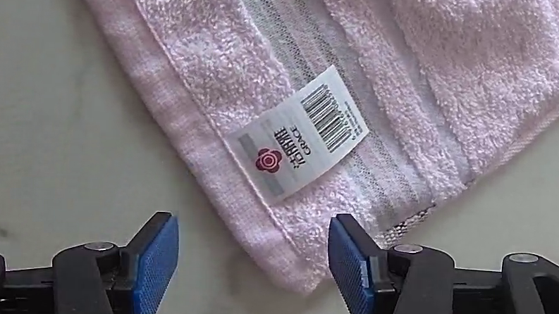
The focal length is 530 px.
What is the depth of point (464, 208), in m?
0.210
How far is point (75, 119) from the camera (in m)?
0.177
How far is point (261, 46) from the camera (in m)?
0.183
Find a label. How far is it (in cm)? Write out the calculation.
Location: (314, 128)
Edges: (249, 174), (354, 101)
Size in pixels = √((354 - 249)² + (174 - 101)²) = 128 px
True size ≈ 4.7 cm
Distance from the camera = focal length × true size / size in pixels = 530 × 4.7 / 128 = 19.5 cm
